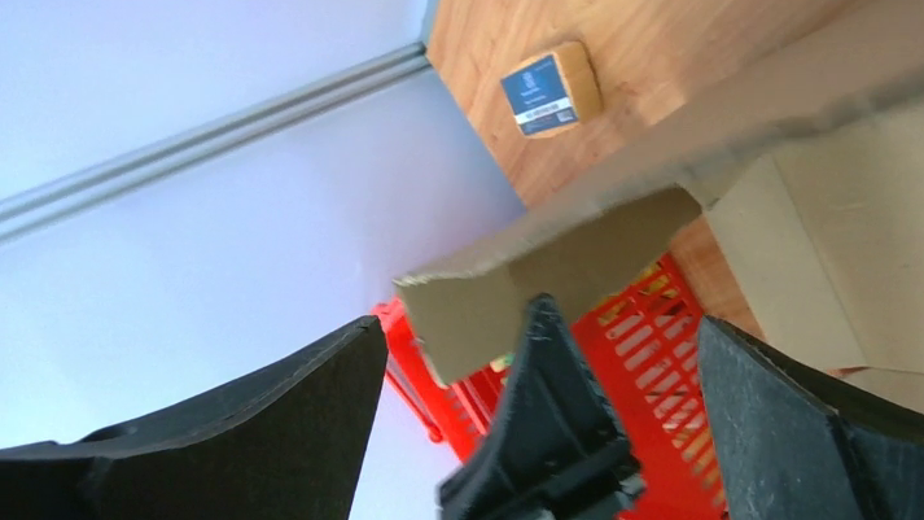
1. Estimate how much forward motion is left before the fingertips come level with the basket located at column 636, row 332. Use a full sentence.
Looking down the gripper's axis, the fingertips are behind the basket located at column 636, row 332 by 189mm.
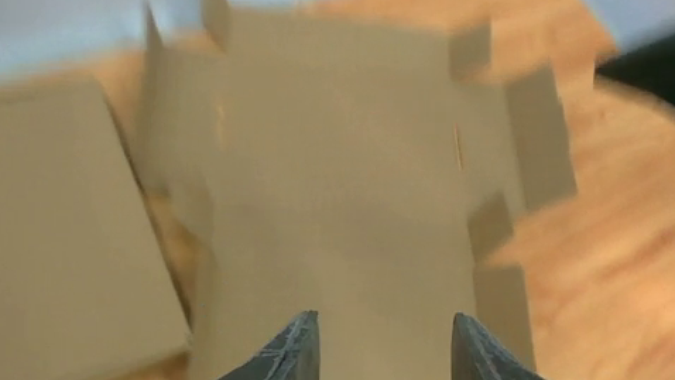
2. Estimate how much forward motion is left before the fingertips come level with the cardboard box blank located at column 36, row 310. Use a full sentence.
Looking down the gripper's axis, the fingertips are behind the cardboard box blank located at column 36, row 310 by 165mm.
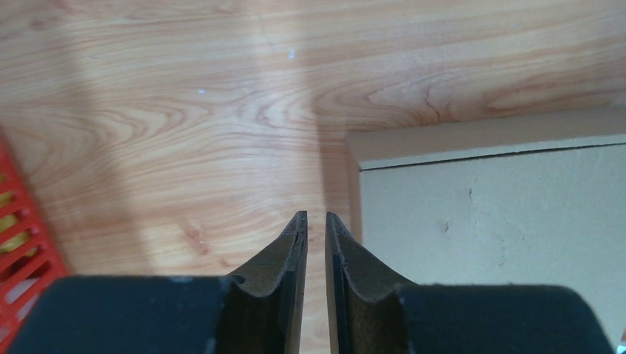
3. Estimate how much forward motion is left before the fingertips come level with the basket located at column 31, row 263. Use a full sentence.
Looking down the gripper's axis, the fingertips are behind the basket located at column 31, row 263 by 12mm.
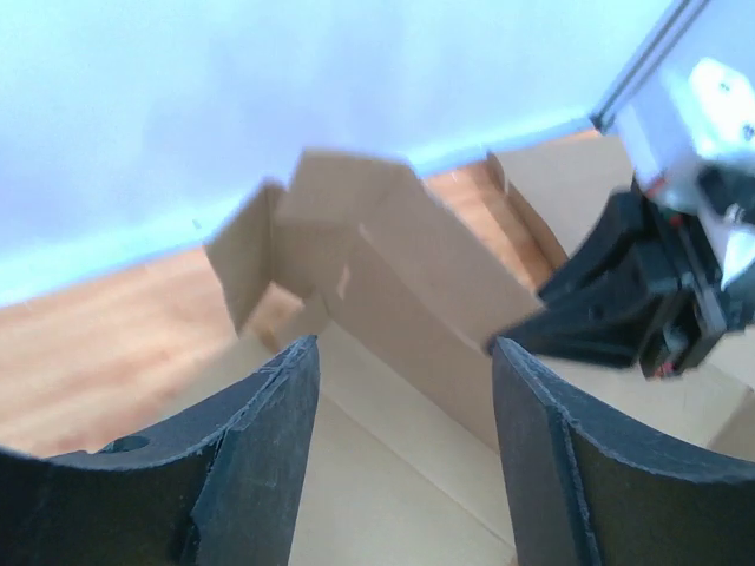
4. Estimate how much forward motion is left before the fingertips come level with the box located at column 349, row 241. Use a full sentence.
Looking down the gripper's axis, the fingertips are behind the box located at column 349, row 241 by 146mm.
